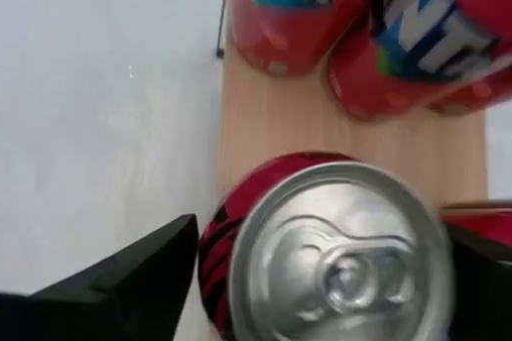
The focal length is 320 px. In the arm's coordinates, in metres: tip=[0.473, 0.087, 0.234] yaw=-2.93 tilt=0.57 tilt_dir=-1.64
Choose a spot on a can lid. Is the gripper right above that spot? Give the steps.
Can lid: pixel (337, 263)
Going straight down, the gripper lands at: (304, 233)
Error right in the picture: about -0.001 m
Error up in the picture: about -0.007 m
Picture right, in the arm's axes = (cos(yaw), sin(yaw)) = (cos(-2.93), sin(-2.93)) = (-0.978, -0.210)
Picture up, in the arm's axes = (-sin(yaw), cos(yaw)) = (0.210, -0.978)
Move = error right * picture right + error up * picture up = -0.001 * (-0.978, -0.210) + (-0.007) * (0.210, -0.978) = (0.000, 0.007) m
Goal = tip + move = (0.473, 0.087) + (0.000, 0.007) = (0.473, 0.094) m
Length of the move = sqrt(0.000^2 + 0.007^2) = 0.007 m
Lined up (within 0.02 m)? 0.007 < 0.02, so yes
